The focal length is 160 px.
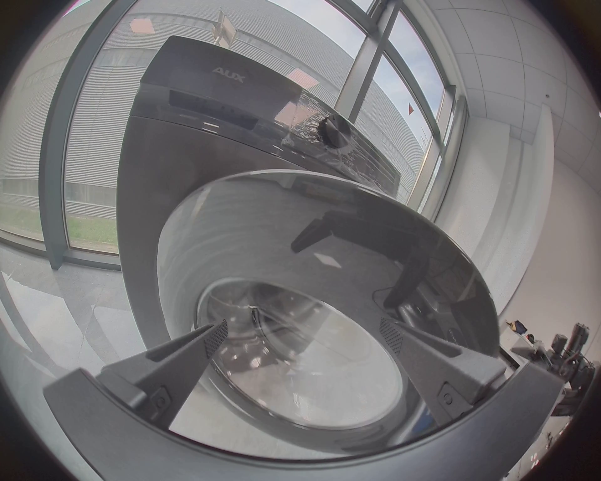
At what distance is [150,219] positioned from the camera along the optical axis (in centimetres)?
17.4

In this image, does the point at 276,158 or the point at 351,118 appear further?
the point at 351,118

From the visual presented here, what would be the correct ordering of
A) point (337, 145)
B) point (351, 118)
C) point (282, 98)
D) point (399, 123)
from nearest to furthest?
1. point (282, 98)
2. point (337, 145)
3. point (351, 118)
4. point (399, 123)

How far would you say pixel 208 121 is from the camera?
156 millimetres

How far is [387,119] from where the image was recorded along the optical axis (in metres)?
0.967

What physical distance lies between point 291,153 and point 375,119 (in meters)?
1.110

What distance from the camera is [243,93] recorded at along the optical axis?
154 mm

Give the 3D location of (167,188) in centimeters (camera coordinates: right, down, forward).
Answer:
(-17.2, -6.7, 17.0)

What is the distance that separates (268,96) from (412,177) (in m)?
1.937

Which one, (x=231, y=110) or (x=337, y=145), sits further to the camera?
(x=337, y=145)

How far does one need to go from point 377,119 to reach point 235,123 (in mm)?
1196

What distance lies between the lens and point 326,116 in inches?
8.88

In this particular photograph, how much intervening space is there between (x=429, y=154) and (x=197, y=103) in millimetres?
2392

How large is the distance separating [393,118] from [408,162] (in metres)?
0.503

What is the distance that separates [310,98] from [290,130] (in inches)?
2.78

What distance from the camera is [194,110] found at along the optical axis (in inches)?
5.55

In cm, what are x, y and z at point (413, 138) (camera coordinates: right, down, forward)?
(117.8, -104.9, 128.6)

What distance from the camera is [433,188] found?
1.646 m

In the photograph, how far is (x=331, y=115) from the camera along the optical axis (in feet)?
0.748

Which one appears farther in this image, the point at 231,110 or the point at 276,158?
the point at 276,158

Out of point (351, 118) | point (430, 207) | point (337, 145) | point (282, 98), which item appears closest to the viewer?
point (282, 98)

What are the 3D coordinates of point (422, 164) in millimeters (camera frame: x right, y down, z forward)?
(1494, -915, 1576)

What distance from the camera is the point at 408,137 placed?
1.220 m
